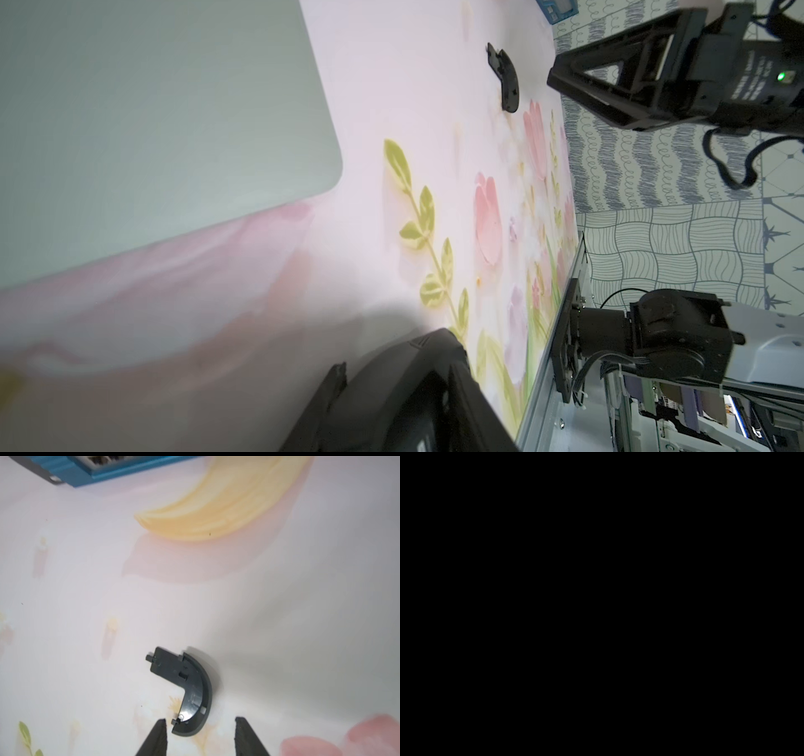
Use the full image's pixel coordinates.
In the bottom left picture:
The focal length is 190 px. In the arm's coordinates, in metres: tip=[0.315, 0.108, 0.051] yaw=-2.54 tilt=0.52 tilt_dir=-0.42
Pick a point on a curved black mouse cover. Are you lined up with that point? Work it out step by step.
Curved black mouse cover: pixel (186, 687)
Where the gripper would land: (217, 695)
Gap right in the picture ≈ -0.022 m
Gap up in the picture ≈ 0.004 m
Picture right, in the arm's axes = (cos(yaw), sin(yaw)) = (cos(-2.54), sin(-2.54)) = (-0.824, -0.566)
Picture up, in the arm's axes = (-sin(yaw), cos(yaw)) = (0.566, -0.824)
Move = gap right * picture right + gap up * picture up = -0.022 * (-0.824, -0.566) + 0.004 * (0.566, -0.824) = (0.020, 0.009) m
Goal = tip + move = (0.315, 0.108) + (0.020, 0.009) = (0.335, 0.117) m
Distance to move = sqrt(0.020^2 + 0.009^2) = 0.022 m
Lined up (within 0.02 m)? 0.022 >= 0.02, so no
